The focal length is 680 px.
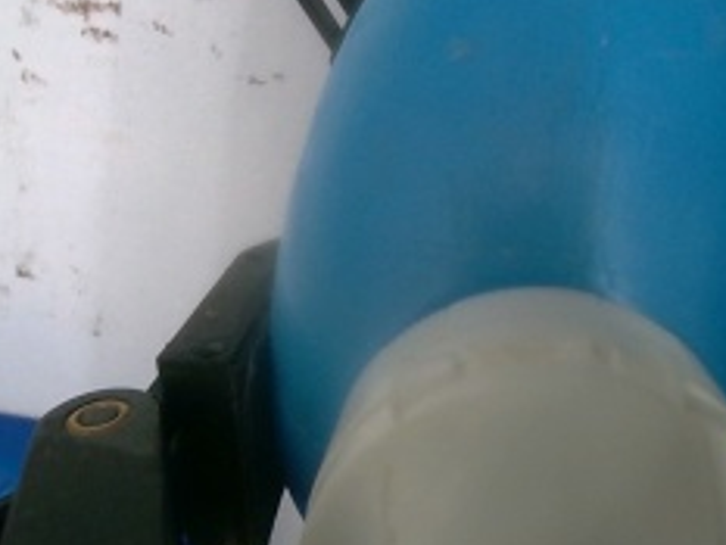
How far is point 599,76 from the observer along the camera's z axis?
6.4 cm

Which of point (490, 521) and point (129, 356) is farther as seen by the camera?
point (129, 356)

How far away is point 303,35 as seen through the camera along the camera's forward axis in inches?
11.22

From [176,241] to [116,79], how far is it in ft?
0.25

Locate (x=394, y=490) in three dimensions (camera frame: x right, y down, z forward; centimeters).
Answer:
(0.2, 1.6, 5.1)

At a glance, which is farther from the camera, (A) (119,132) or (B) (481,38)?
(A) (119,132)

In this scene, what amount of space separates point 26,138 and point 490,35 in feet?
0.97

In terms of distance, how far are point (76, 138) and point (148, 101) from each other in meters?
0.04

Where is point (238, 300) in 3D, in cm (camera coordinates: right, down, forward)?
(-1.5, 0.3, 8.7)

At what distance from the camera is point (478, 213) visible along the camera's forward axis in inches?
2.55

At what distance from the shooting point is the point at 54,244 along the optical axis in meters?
0.33

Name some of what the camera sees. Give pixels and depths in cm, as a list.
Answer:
- cap (549, 459): 5.0 cm

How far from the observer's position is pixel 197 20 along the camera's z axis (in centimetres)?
28.8

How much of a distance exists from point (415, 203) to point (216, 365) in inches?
1.07

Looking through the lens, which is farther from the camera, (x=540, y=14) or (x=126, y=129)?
(x=126, y=129)

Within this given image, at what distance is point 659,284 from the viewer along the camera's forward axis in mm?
63

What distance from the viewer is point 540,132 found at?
0.210 feet

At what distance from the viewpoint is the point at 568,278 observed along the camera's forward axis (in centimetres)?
6.3
